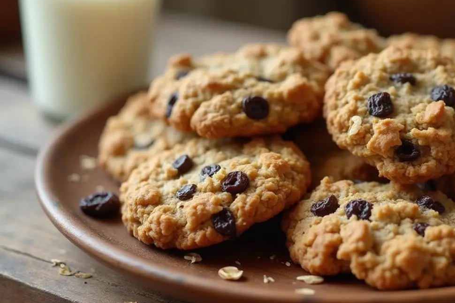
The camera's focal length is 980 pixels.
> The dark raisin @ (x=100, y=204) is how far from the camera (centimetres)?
About 35 centimetres from the camera.
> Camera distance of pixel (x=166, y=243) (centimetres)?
Close to 32 centimetres.
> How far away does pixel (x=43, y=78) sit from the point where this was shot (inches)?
Close to 19 inches.
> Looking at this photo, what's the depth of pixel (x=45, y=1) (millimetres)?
I'd say 450 millimetres.
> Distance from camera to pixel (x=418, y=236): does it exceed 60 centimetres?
Nope
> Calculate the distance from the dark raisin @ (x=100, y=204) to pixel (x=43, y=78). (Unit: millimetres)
Best guess: 139 millimetres.
